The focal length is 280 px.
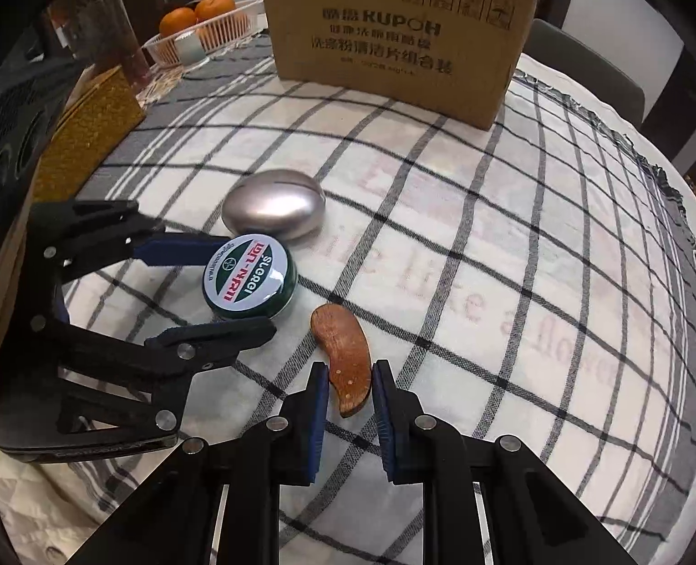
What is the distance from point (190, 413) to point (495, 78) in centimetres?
31.2

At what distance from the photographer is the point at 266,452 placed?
6.3 cm

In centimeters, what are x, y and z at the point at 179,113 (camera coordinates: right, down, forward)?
(-19.9, -20.5, 24.3)

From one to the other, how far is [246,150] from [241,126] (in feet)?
0.138

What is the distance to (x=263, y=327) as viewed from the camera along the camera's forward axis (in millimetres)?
118

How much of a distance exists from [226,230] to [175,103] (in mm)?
261

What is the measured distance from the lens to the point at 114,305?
151 mm

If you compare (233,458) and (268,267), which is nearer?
(233,458)

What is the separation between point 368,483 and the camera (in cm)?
11.2

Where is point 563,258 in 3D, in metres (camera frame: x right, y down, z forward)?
(0.155, -0.020, 0.158)

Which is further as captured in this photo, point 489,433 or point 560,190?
point 560,190

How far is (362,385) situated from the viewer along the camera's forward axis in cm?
11.1

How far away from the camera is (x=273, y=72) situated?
0.866ft

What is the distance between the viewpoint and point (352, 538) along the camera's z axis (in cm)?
9.8

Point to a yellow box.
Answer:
(90, 126)

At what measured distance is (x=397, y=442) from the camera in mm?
69

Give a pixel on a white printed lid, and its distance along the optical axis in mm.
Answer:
(250, 276), 126 mm

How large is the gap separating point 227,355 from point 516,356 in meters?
0.147

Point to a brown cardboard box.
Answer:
(404, 48)

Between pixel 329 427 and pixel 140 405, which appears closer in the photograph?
pixel 140 405
